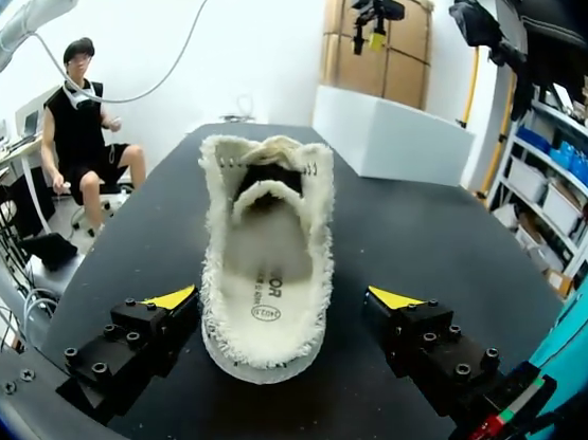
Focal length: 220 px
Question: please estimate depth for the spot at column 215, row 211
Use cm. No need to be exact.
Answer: The spot at column 215, row 211 sits about 13 cm away.

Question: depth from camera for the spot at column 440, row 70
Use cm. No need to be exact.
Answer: That's 107 cm.

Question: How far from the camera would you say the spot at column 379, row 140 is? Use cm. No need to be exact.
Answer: 35 cm.

